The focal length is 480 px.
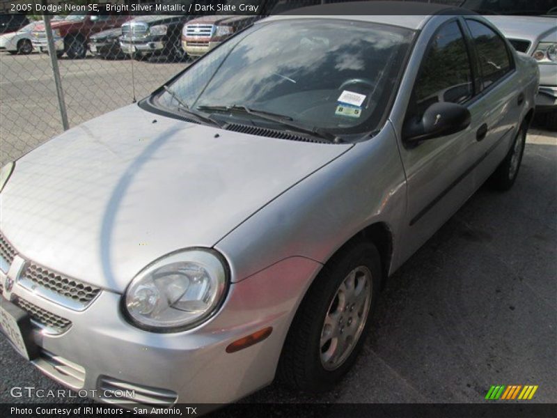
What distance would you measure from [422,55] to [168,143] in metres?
1.43

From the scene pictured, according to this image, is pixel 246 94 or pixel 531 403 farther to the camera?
pixel 246 94

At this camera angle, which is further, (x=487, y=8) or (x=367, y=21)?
(x=487, y=8)

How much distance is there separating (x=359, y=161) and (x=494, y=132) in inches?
72.9

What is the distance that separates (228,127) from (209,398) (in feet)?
4.35

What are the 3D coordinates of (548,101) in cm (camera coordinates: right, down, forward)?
(337, -134, 599)

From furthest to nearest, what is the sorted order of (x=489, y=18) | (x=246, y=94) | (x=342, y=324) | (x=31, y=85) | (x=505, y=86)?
(x=31, y=85) → (x=489, y=18) → (x=505, y=86) → (x=246, y=94) → (x=342, y=324)

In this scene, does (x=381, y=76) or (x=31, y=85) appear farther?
(x=31, y=85)

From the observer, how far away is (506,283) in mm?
3053

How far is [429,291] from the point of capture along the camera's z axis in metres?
2.95

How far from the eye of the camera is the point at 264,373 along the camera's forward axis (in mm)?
1787

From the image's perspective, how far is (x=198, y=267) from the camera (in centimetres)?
162

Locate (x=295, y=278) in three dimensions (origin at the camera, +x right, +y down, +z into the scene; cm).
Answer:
(6, 25, 174)

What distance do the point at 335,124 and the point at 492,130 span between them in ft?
5.33

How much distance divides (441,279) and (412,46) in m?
1.44

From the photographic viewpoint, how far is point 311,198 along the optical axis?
6.17 feet

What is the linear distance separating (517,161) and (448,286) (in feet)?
6.87

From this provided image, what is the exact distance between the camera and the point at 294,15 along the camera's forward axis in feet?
10.4

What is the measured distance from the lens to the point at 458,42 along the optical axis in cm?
313

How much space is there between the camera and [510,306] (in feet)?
9.30

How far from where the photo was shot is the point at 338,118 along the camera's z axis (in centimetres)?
241

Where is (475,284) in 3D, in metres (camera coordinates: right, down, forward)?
(1.24, 0.48, 3.03)

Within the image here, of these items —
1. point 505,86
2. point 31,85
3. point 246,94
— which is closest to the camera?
point 246,94
